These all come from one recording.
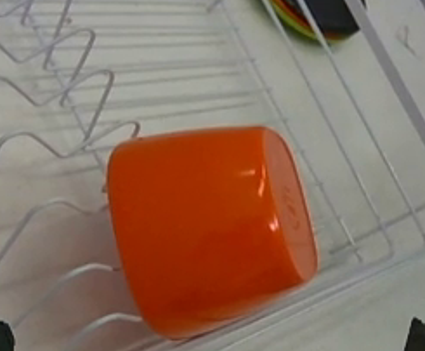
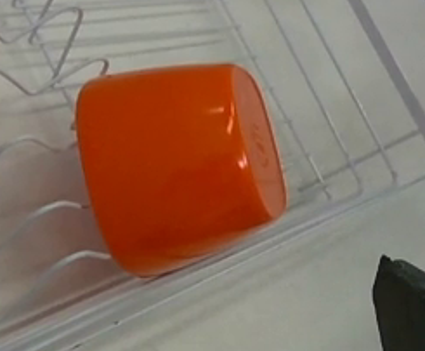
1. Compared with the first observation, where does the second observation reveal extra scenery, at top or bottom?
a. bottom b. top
a.
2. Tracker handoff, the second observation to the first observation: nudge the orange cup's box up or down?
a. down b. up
a.
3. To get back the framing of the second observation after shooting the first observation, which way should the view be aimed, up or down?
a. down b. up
a.
